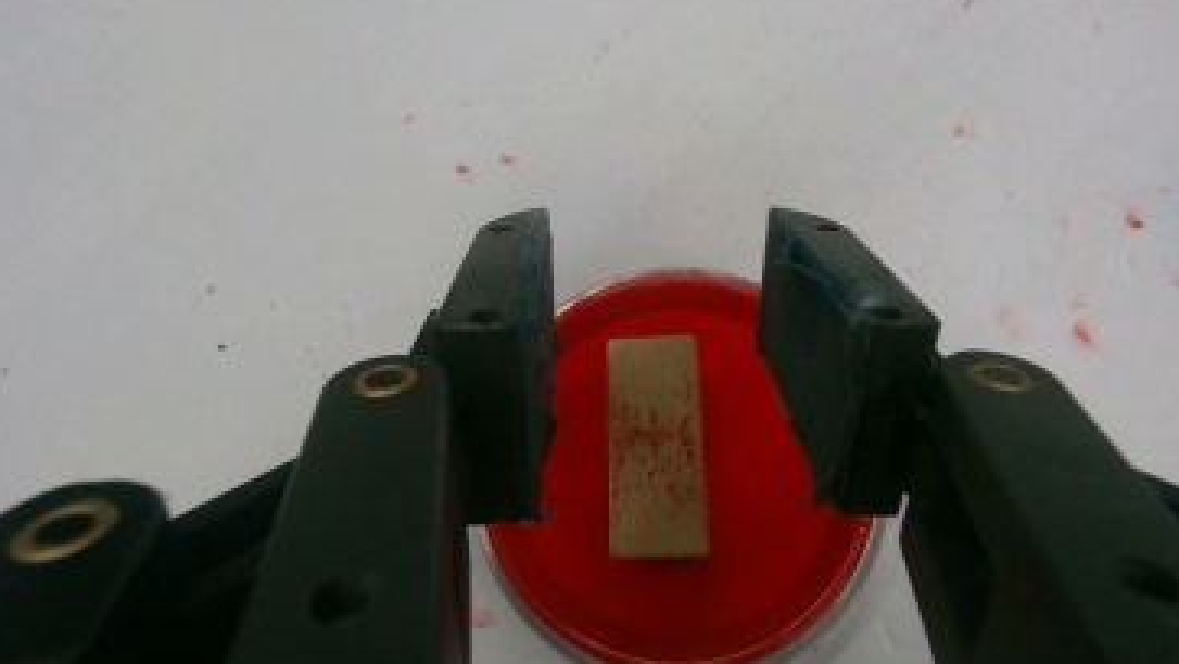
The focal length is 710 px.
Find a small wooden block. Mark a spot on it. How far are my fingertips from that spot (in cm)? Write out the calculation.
Where the fingertips would meet: pixel (653, 285), depth ≈ 10.8 cm
Small wooden block: pixel (659, 496), depth ≈ 11.0 cm
Ahead = object depth − fingertip depth = 11.0 − 10.8 = 0.2 cm
Right of the fingertips ≈ 0.1 cm
Down from the fingertips ≈ 3.3 cm
Total distance = √(ahead² + right² + down²) = √(0.2² + 0.1² + 3.3²) = 3.3 cm
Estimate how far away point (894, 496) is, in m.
0.086
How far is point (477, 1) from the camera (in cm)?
19.9
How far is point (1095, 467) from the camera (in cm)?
6.3
